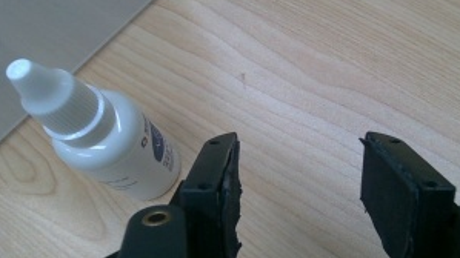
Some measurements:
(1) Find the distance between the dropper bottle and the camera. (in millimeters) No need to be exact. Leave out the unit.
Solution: 109
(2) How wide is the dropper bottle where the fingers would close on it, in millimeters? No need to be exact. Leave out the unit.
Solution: 28
